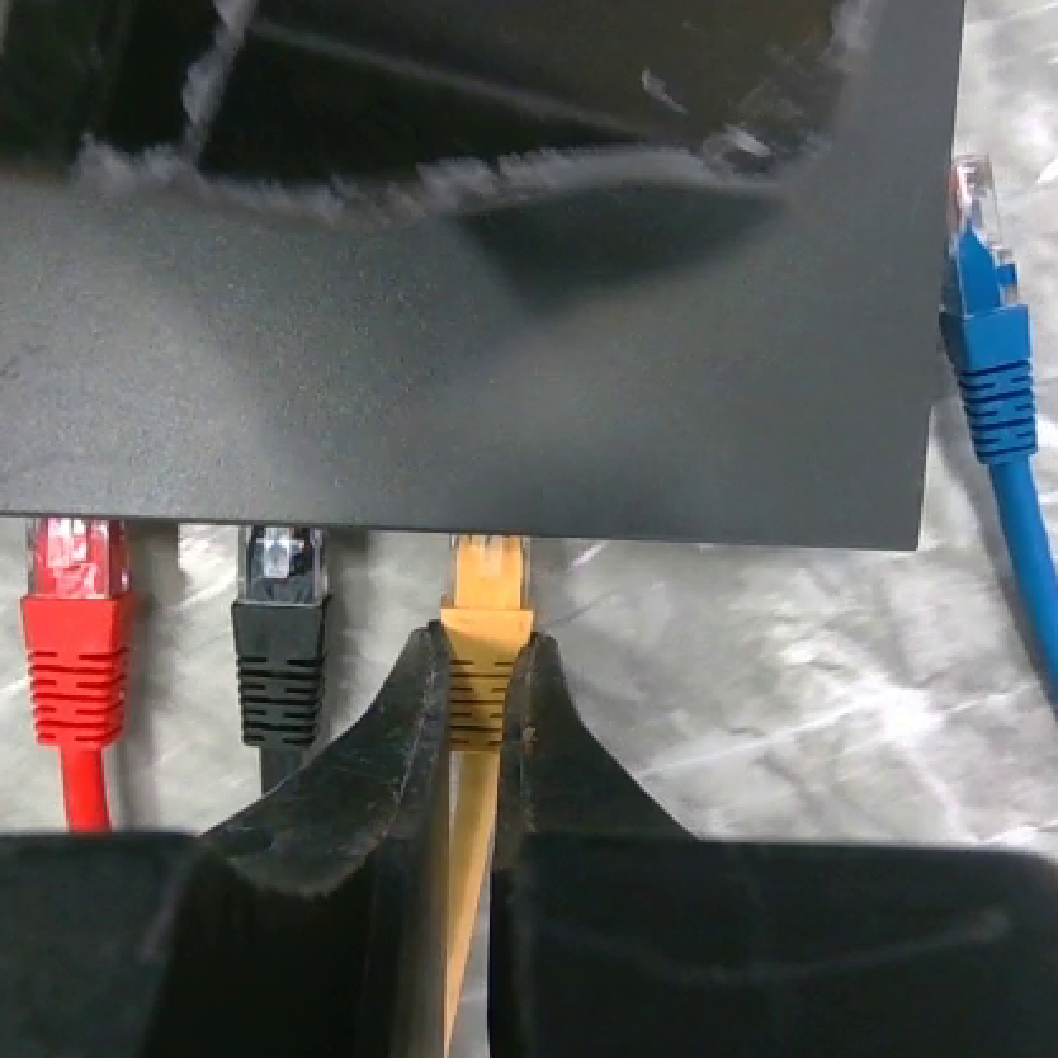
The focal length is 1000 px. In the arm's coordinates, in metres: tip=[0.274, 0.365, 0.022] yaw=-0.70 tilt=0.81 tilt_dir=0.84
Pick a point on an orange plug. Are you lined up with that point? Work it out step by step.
Orange plug: pixel (488, 594)
Spot straight below the gripper: (483, 656)
Gap right in the image: about 0.001 m
Gap up in the image: about 0.010 m
Image right, in the arm's axes = (cos(yaw), sin(yaw)) = (cos(-0.70), sin(-0.70)) = (0.765, -0.644)
Image up, in the arm's axes = (-sin(yaw), cos(yaw)) = (0.644, 0.765)
Move = gap right * image right + gap up * image up = 0.001 * (0.765, -0.644) + 0.010 * (0.644, 0.765) = (0.007, 0.007) m
New position = tip + move = (0.274, 0.365) + (0.007, 0.007) = (0.281, 0.372) m
Length of the move = sqrt(0.007^2 + 0.007^2) = 0.010 m
Lined up (within 0.02 m)? 0.010 < 0.02, so yes
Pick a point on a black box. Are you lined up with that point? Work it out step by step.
Black box: pixel (323, 310)
Spot straight below the gripper: (483, 656)
Gap right in the image: about -0.020 m
Gap up in the image: about 0.047 m
Image right, in the arm's axes = (cos(yaw), sin(yaw)) = (cos(-0.70), sin(-0.70)) = (0.765, -0.644)
Image up, in the arm's axes = (-sin(yaw), cos(yaw)) = (0.644, 0.765)
Move = gap right * image right + gap up * image up = -0.020 * (0.765, -0.644) + 0.047 * (0.644, 0.765) = (0.015, 0.049) m
New position = tip + move = (0.274, 0.365) + (0.015, 0.049) = (0.289, 0.414) m
Length of the move = sqrt(0.015^2 + 0.049^2) = 0.051 m
Lined up (within 0.02 m)? 0.051 >= 0.02, so no
